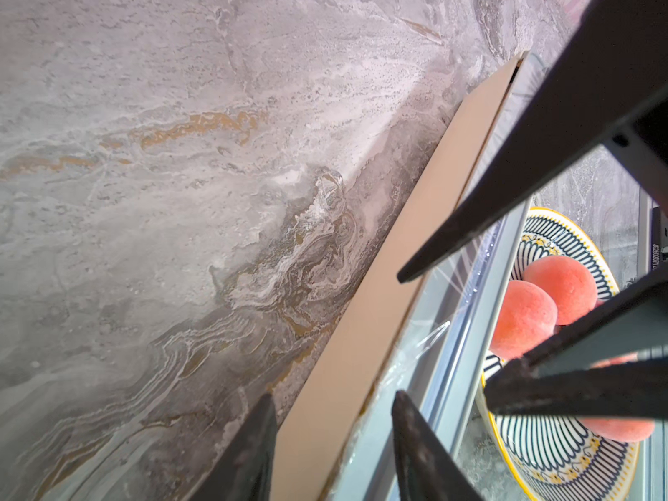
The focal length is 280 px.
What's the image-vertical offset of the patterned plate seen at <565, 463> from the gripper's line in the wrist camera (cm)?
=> down 14.8
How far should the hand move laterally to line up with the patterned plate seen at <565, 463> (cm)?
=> right 17.6
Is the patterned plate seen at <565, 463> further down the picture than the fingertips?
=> yes
